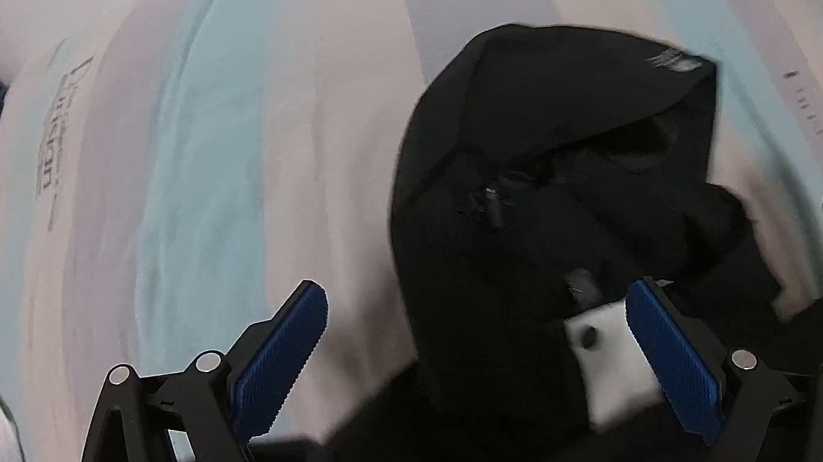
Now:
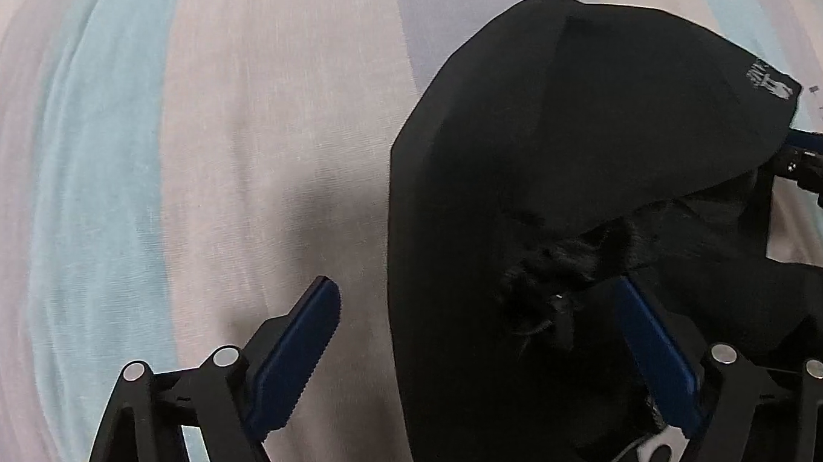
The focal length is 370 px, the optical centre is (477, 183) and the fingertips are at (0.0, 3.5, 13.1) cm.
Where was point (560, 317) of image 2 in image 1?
[493, 203]
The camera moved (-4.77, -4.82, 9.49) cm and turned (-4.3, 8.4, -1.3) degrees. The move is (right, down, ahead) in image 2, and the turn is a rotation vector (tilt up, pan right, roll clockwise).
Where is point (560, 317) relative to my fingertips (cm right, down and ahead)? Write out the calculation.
Match in image 1: (493, 203)
Lens distortion: small
Corrected for the turn = (493, 203) rotated by (4.3, -8.4, 1.3) degrees = (438, 175)
Parallax in y = 175 - 317 = -142 px
Pixels from centre = 175 - 183 = -8 px
Depth = (focal length * move down - pixels from centre * move ahead) / parallax = (370 * (-4.82) - (-8) * 9.49) / (-142) = (-1783.4 - (-75.92)) / (-142) = -1707.48 / (-142) = 12.0 cm
Right of the camera: about 2.9 cm
Down from the camera: about 4.7 cm
Offset = (right, down, depth) - fingertips = (2.9, 4.7, 12.0) - (0.0, 3.5, 13.1) = (2.9, 1.2, -1.1) cm
If I closed now, would that point be between the fingertips? maybe
